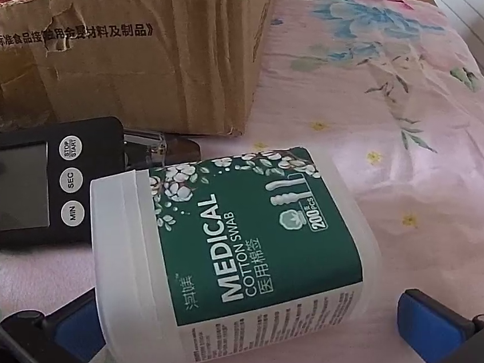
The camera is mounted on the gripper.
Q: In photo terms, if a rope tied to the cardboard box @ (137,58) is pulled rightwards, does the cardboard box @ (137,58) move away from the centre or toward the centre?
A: toward the centre
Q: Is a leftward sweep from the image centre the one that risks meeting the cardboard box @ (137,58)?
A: yes
